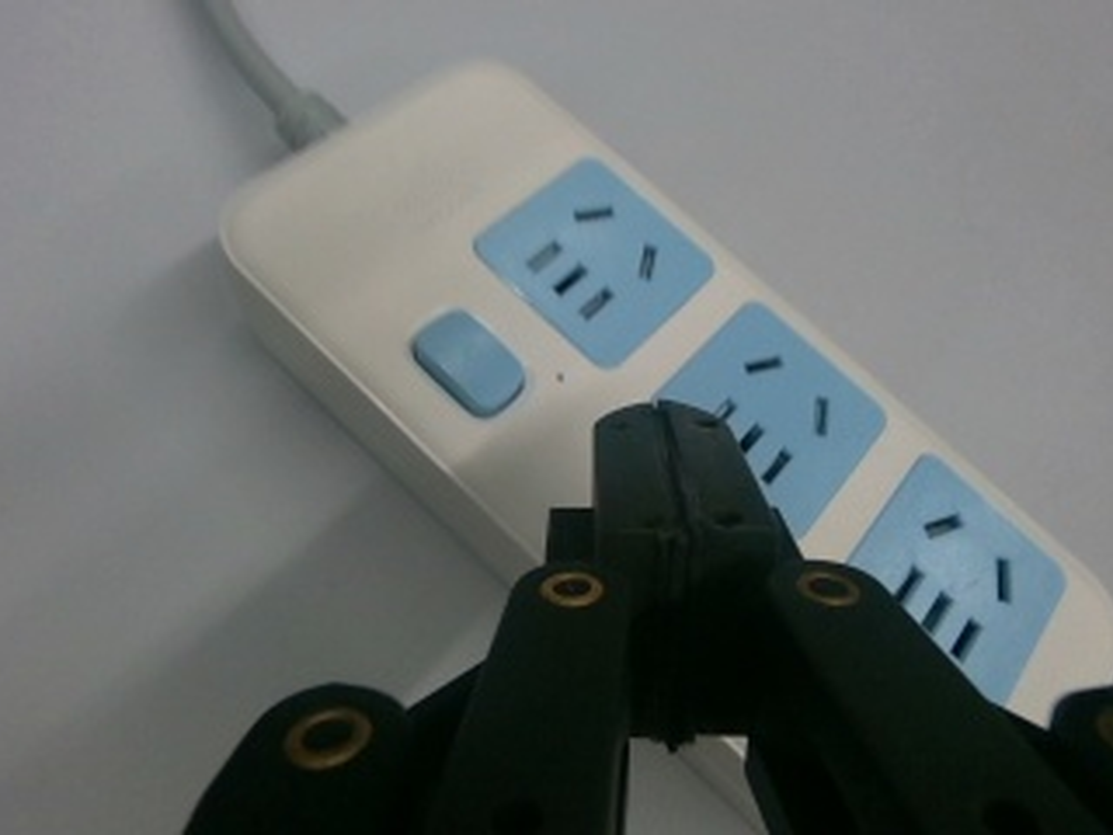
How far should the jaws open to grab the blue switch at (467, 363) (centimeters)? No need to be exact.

1 centimeter

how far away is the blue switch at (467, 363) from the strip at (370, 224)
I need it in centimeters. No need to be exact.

3 centimeters

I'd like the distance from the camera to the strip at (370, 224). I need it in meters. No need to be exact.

0.13 meters

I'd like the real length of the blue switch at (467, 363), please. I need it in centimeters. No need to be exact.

2 centimeters

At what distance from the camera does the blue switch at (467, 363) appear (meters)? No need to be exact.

0.12 meters

